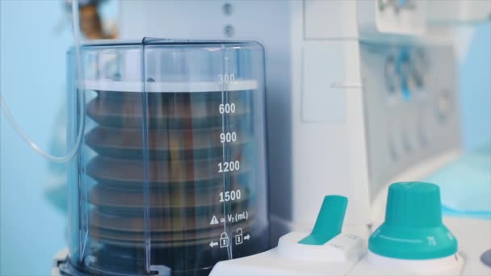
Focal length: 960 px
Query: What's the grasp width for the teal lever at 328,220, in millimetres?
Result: 19mm
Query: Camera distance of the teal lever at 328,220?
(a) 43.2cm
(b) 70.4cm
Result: b
